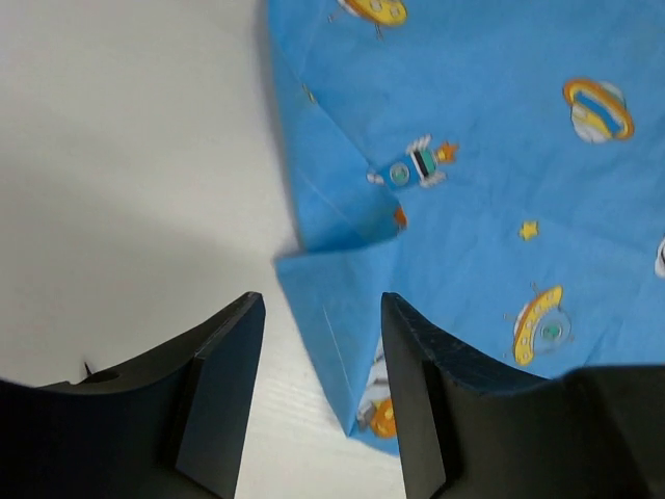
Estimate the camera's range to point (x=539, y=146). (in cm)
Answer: The estimated depth of point (x=539, y=146) from the camera is 24.2cm.
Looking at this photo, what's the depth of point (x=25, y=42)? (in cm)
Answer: The picture puts point (x=25, y=42) at a depth of 17.9cm.
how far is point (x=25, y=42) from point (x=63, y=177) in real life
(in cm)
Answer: The straight-line distance between point (x=63, y=177) and point (x=25, y=42) is 5.9cm.
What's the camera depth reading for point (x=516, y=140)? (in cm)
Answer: Point (x=516, y=140) appears at a camera distance of 23.8cm.
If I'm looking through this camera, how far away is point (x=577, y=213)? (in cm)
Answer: The distance between the camera and point (x=577, y=213) comes out to 25.6cm.
